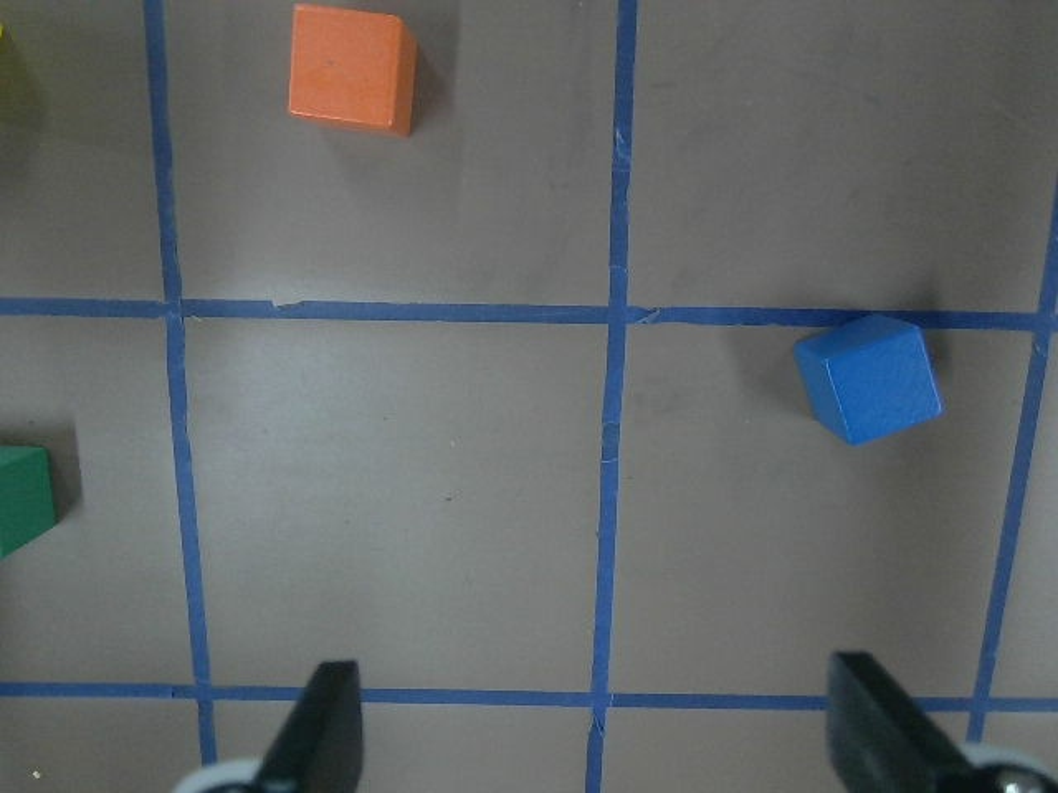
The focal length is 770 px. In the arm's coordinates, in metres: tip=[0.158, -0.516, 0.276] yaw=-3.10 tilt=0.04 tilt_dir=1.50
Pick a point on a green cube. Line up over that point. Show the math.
Green cube: pixel (27, 508)
Where the gripper would land: (556, 423)
Gap right in the picture ≈ -0.295 m
Gap up in the picture ≈ -0.038 m
Picture right, in the arm's axes = (cos(yaw), sin(yaw)) = (cos(-3.10), sin(-3.10)) = (-0.999, -0.042)
Picture up, in the arm's axes = (-sin(yaw), cos(yaw)) = (0.042, -0.999)
Move = gap right × picture right + gap up × picture up = -0.295 × (-0.999, -0.042) + (-0.038) × (0.042, -0.999) = (0.293, 0.050) m
New position = tip + move = (0.158, -0.516) + (0.293, 0.050) = (0.451, -0.466) m
Length of the move = √(0.293² + 0.050²) = 0.297 m
Already lined up (within 0.02 m)? 0.297 ≥ 0.02, so no
